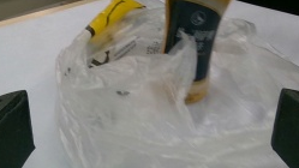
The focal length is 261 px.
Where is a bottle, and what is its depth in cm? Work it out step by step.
Location: (196, 11)
Edge pixels: (164, 17), (219, 21)
Span in pixels = √((219 − 164)² + (21 − 17)²) = 55 px
Physical span ≈ 5.0 cm
Depth = focal length × physical span / span in pixels = 261 × 5.0 / 55 = 23.7 cm
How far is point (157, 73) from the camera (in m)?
0.213
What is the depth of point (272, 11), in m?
0.572
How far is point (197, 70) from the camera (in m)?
0.260
